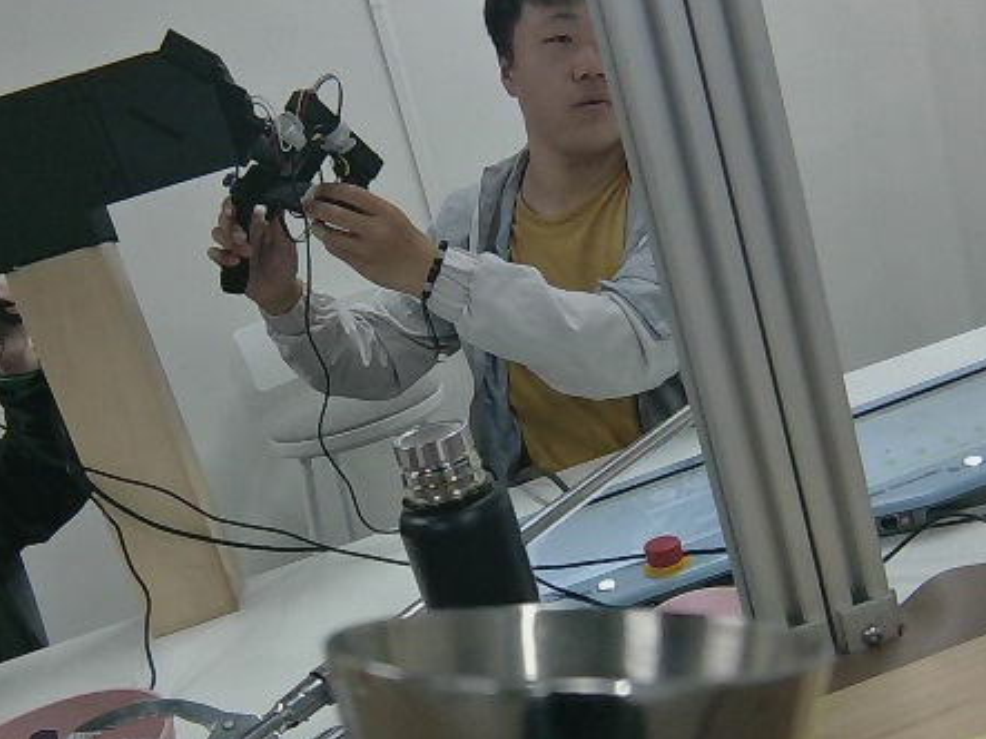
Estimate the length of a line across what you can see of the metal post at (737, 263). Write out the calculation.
Actual span ~ 6.2 cm
Endpoints: (668, 280), (811, 246)
Span in the image = sqrt((811 - 668)**2 + (280 - 246)**2) = 147 px
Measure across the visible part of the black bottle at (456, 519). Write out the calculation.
Actual span ~ 6.7 cm
Endpoints: (401, 536), (510, 504)
Span in the image = sqrt((510 - 401)**2 + (536 - 504)**2) = 114 px
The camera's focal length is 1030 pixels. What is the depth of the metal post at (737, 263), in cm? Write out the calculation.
Distance = focal length * actual span / span in the image = 1030 * 6.2 / 147 = 43.4 cm
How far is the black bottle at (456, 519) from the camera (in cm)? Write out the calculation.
Distance = focal length * actual span / span in the image = 1030 * 6.7 / 114 = 60.5 cm
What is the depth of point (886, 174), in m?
2.460
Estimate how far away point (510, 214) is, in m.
1.331
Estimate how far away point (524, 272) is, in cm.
105.2
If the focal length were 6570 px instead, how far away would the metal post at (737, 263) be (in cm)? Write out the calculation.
Distance = focal length * actual span / span in the image = 6570 * 6.2 / 147 = 277.1 cm
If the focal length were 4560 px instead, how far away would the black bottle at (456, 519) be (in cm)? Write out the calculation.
Distance = focal length * actual span / span in the image = 4560 * 6.7 / 114 = 268.0 cm
